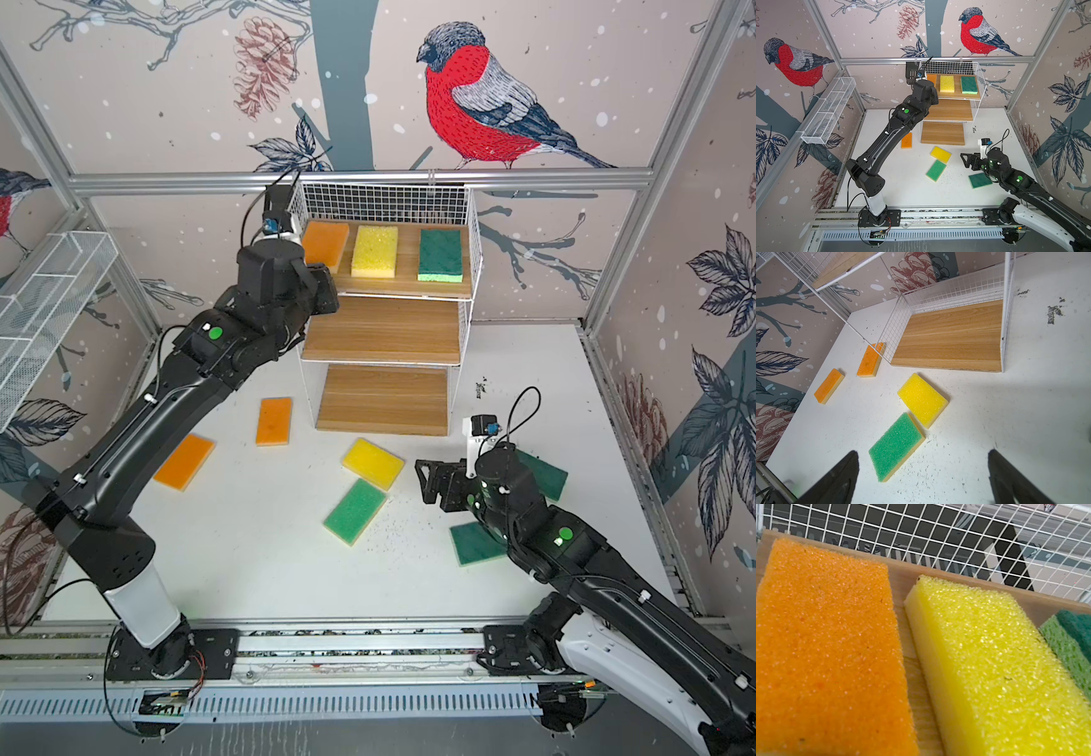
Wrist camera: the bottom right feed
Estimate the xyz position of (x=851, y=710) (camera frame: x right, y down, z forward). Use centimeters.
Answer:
(-2.6, 2.6, 10.2)

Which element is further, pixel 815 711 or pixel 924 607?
pixel 924 607

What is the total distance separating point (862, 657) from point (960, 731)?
49mm

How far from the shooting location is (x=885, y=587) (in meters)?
0.160

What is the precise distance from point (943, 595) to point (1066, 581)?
494mm

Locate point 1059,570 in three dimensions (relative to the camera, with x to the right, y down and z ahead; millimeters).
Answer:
(221, -97, 590)

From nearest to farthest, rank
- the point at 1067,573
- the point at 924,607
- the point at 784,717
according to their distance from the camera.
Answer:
the point at 784,717 → the point at 924,607 → the point at 1067,573

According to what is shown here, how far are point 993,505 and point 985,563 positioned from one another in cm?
6.8

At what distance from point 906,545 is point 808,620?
0.869 ft

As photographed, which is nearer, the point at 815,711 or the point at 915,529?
the point at 815,711

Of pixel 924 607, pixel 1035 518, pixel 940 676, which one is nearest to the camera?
pixel 940 676

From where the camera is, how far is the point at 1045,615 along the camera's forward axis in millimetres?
271

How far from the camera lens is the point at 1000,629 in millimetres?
182

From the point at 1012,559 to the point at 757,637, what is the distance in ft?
1.142

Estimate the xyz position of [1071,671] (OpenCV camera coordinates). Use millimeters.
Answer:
(89, 24, 222)

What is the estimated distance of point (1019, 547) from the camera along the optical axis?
0.396m

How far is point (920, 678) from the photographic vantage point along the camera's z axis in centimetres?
16.1

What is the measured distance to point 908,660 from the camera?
16.7cm

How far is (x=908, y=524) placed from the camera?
361 millimetres

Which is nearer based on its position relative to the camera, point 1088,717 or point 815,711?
point 815,711

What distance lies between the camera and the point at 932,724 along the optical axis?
0.473ft

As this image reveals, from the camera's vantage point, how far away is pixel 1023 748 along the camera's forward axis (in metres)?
0.130
